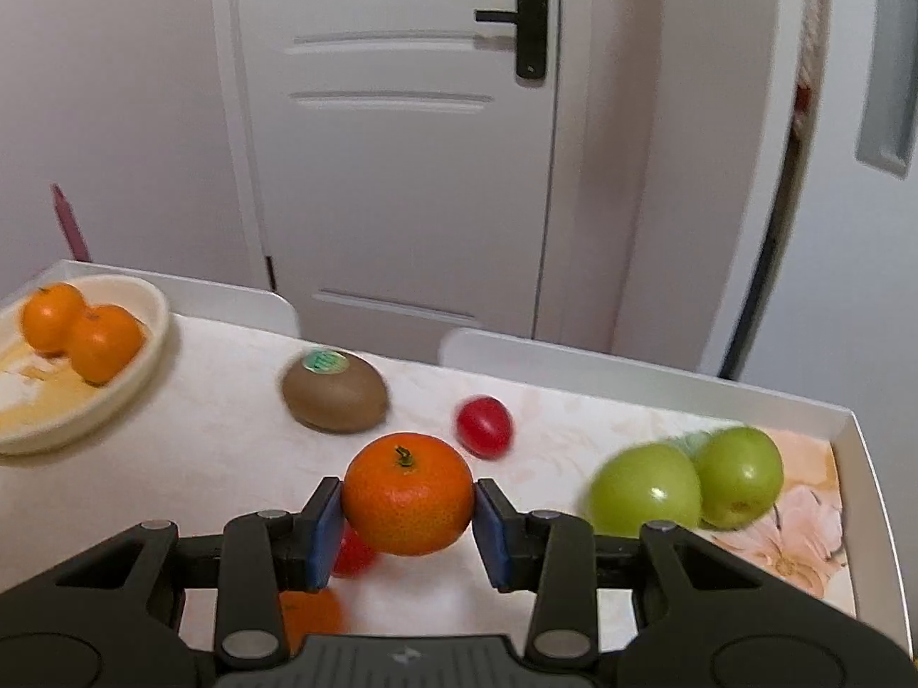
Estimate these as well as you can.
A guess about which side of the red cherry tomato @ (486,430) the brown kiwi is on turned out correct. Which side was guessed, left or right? left
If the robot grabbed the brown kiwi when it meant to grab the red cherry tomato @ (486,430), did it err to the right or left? left
